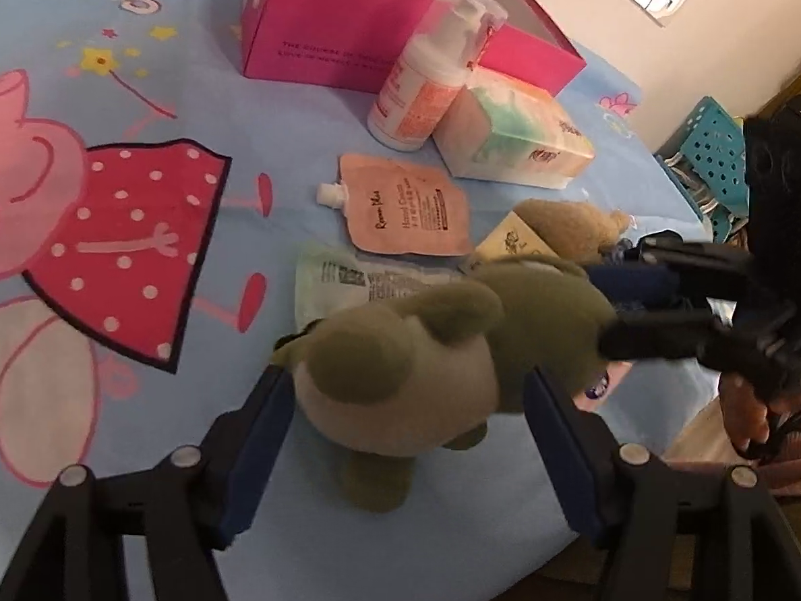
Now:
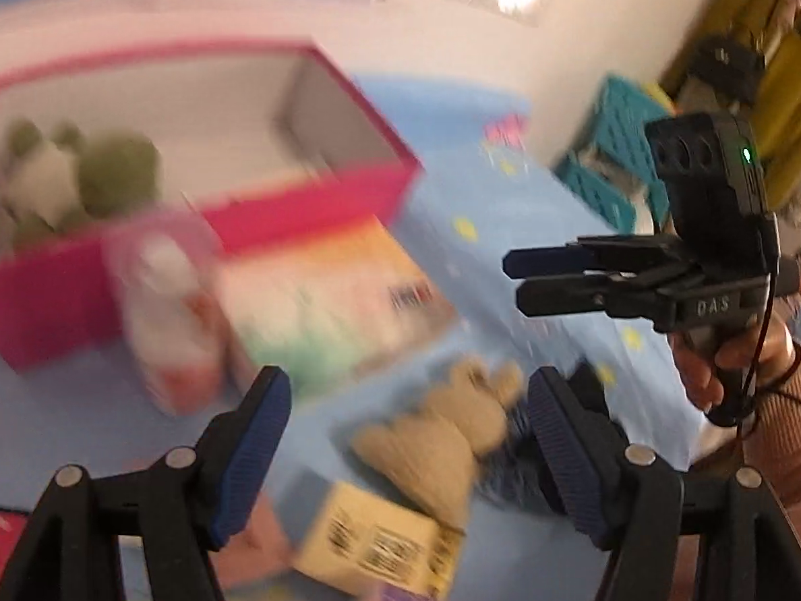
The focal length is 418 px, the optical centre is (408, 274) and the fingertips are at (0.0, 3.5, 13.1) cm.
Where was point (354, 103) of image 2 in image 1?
[535, 15]
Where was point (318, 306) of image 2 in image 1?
[520, 101]
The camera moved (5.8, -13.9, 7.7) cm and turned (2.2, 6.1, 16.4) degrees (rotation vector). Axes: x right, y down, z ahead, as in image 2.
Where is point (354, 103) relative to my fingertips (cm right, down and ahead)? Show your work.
Match in image 1: (535, 15)
Lens distortion: too large to triangulate
Depth by eye ≈ 29.4 cm
Right of the camera ≈ -4.1 cm
Down from the camera ≈ -12.9 cm
From the fingertips = (right, down, depth) - fingertips = (-4.1, -12.9, 29.4) - (0.0, 3.5, 13.1) = (-4.1, -16.4, 16.3) cm
Between the fingers? no
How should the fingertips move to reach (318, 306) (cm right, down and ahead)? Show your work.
Match in image 1: (520, 101)
Lens distortion: too large to triangulate
Depth by eye ≈ 19.9 cm
Right of the camera = (x - centre x) * depth / focal length = (318 - 408) * 19.9 / 418 = -4.3 cm
Down from the camera = (y - centre y) * depth / focal length = (306 - 274) * 19.9 / 418 = 1.5 cm
From the fingertips = (right, down, depth) - fingertips = (-4.3, 1.5, 19.9) - (0.0, 3.5, 13.1) = (-4.3, -2.0, 6.8) cm
Between the fingers? no
